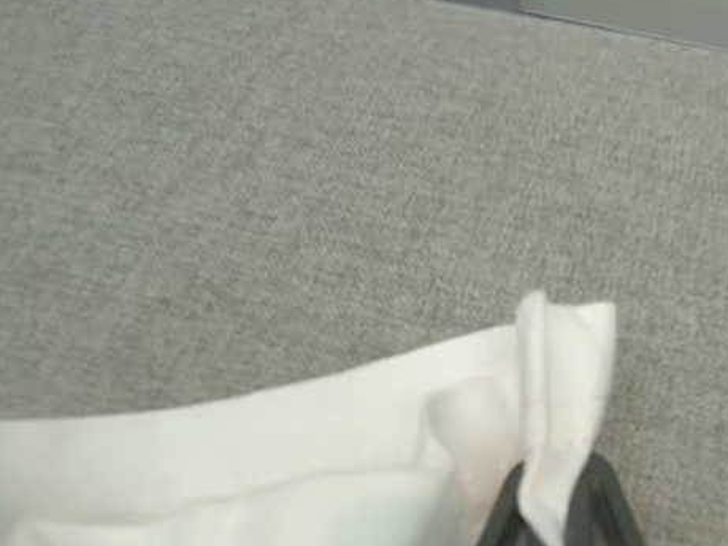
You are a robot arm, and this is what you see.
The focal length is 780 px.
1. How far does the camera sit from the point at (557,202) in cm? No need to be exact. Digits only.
14
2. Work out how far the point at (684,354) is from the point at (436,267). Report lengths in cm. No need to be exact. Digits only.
4
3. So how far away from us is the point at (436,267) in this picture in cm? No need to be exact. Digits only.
13
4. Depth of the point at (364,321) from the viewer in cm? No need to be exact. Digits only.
13
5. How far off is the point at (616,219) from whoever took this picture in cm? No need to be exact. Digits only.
13
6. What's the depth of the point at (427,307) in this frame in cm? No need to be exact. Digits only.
13
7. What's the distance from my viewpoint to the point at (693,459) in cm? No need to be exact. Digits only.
11
